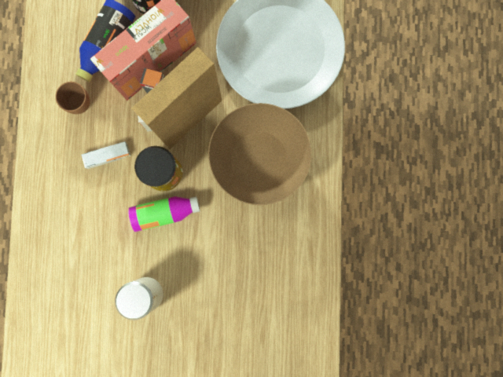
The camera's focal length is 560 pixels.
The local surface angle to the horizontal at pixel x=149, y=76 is 0 degrees.
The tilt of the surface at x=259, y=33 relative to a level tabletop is 0 degrees.
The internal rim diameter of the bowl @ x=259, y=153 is 19 cm.
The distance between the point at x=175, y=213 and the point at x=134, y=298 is 18 cm.
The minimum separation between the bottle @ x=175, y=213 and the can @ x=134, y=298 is 9 cm.
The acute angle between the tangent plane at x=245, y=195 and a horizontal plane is 64 degrees.
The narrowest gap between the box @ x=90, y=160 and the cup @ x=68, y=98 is 8 cm.
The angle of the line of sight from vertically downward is 5 degrees.
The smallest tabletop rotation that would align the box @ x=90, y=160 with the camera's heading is 74 degrees.
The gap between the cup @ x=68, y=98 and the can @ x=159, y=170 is 15 cm.
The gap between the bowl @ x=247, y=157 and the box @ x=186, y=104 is 4 cm.
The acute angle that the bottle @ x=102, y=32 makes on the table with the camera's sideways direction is 63 degrees.
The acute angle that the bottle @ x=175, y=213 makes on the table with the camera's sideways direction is 13 degrees.
